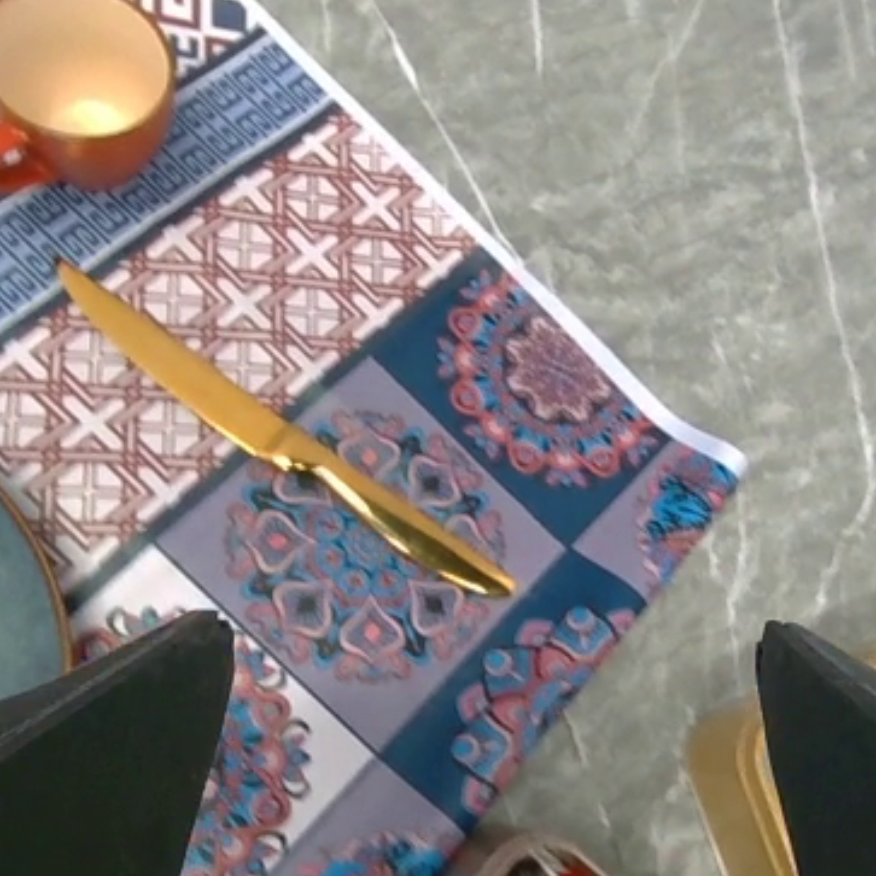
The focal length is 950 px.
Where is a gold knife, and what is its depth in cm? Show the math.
Location: (177, 365)
Endpoints: (65, 290), (494, 594)
Size in pixels = √((494 − 65)² + (594 − 290)²) = 526 px
True size ≈ 20.3 cm
Distance from the camera = focal length × true size ÷ size in pixels = 950 × 20.3 ÷ 526 = 36.7 cm
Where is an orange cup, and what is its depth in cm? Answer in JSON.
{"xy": [76, 68], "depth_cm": 32.5}
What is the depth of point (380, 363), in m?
0.394
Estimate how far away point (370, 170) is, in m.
0.412
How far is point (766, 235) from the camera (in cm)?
47.8
